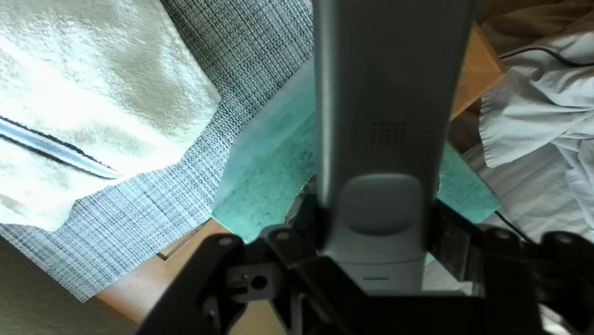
### How far is the remote control @ [389, 110] located from the spot at pixel [543, 138], in millimetres?
about 468 mm

### quick check: the remote control @ [389, 110] or the spot at pixel [535, 138] closer to cam?
the remote control @ [389, 110]

### Compared with the spot at pixel [593, 209], is the spot at pixel [323, 74] farther from the camera?
no

### distance from camera to the spot at pixel [543, 138], in millimetres?
about 477 mm

